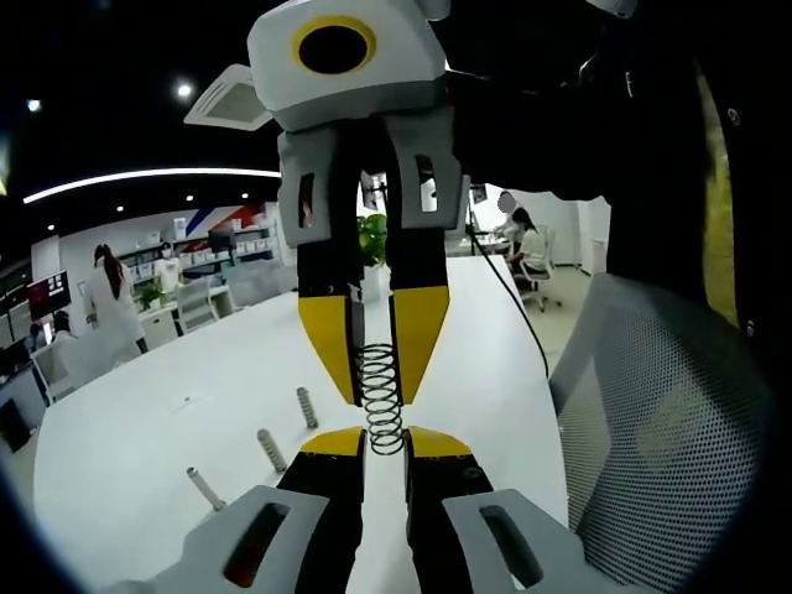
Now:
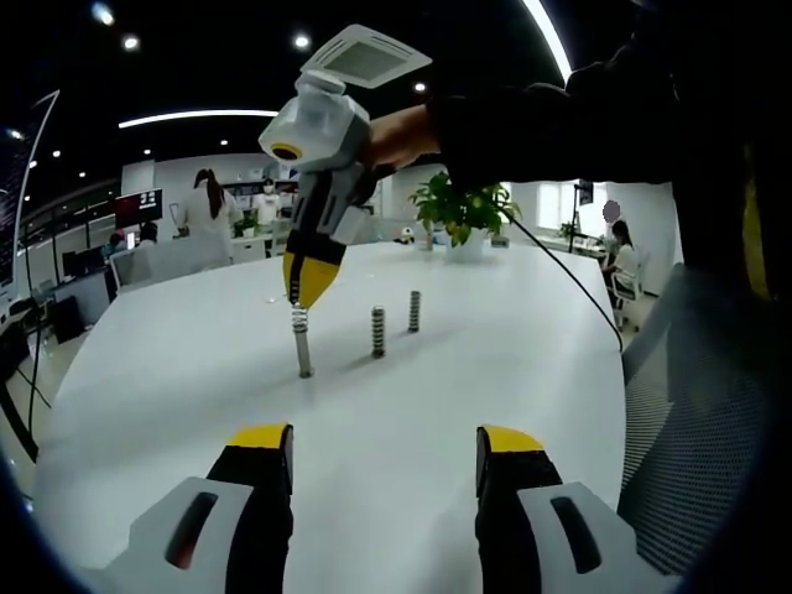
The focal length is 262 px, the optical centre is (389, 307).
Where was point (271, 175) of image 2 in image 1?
[168, 237]
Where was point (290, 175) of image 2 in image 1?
[186, 234]
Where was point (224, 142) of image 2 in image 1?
[120, 208]
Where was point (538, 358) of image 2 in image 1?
[453, 426]
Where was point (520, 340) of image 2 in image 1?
[429, 407]
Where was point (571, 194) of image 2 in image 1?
hidden
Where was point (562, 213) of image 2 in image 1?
hidden
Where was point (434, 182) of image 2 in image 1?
hidden
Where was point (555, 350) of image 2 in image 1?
[470, 408]
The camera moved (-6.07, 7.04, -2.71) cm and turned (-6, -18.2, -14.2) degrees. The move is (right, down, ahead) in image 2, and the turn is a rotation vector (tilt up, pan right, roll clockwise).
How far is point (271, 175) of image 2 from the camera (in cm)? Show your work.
In image 1: (168, 237)
Lens distortion: too large to triangulate
Estimated depth ≈ 478.0 cm
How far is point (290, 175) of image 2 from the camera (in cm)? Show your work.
In image 1: (186, 234)
Lens distortion: too large to triangulate
Estimated depth ≈ 496.2 cm
